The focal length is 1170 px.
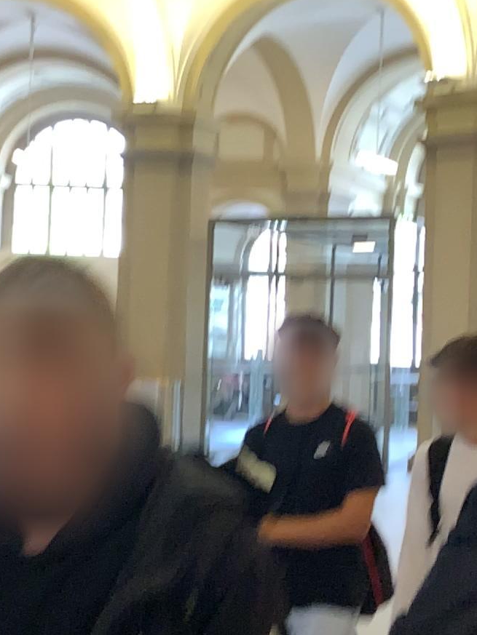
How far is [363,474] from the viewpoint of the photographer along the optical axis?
11.4 ft

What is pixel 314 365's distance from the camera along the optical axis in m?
3.51

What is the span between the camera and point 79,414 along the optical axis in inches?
51.2

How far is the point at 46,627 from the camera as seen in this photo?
4.49 feet

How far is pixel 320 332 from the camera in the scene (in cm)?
353

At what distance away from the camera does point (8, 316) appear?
125 centimetres

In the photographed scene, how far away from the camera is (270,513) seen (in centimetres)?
345
